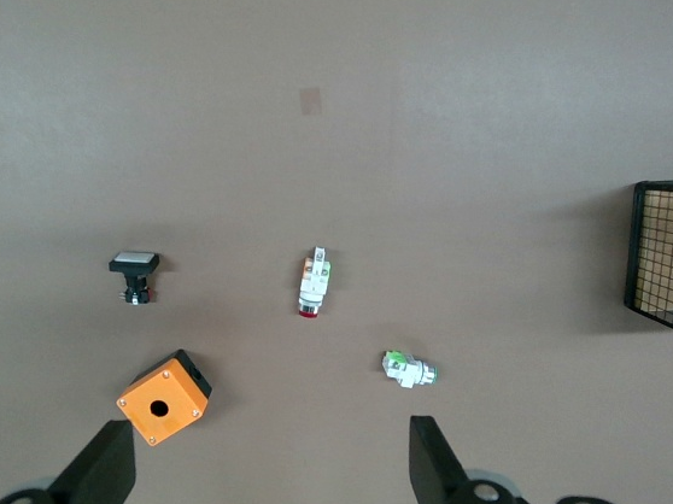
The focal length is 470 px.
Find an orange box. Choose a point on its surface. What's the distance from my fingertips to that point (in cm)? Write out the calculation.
Where the fingertips would meet: pixel (274, 429), depth ≈ 16.4 cm
Orange box: pixel (163, 398), depth ≈ 53.9 cm
Forward = object depth − fingertip depth = 53.9 − 16.4 = 37.5 cm
Right of the fingertips ≈ -15.2 cm
Down from the fingertips ≈ 10.7 cm
Straight-line distance = √(forward² + right² + down²) = √(37.5² + (-15.2)² + 10.7²) = 41.9 cm
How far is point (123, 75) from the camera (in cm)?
53.1
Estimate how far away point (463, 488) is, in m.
0.109
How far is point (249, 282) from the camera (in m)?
0.580
